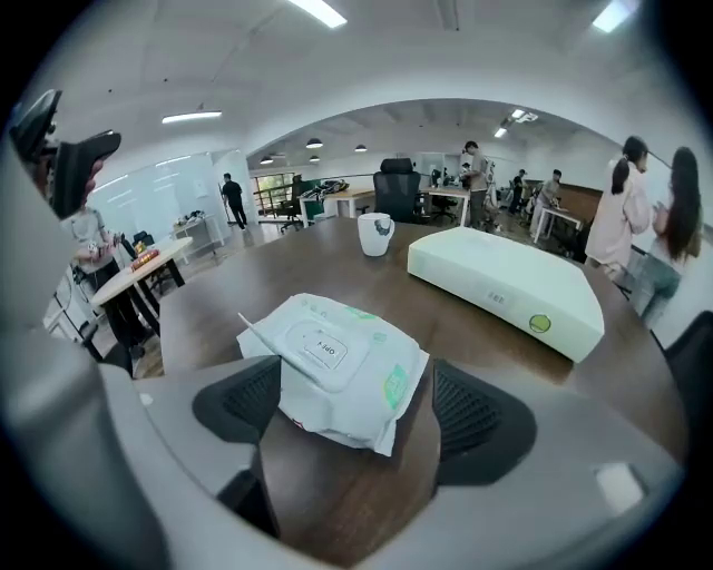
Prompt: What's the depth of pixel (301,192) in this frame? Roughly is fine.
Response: Looks like 11 feet.

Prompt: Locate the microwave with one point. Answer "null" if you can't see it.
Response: null

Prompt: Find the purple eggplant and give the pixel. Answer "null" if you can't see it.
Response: null

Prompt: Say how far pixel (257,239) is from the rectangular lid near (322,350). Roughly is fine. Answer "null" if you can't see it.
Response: About 13 feet apart.

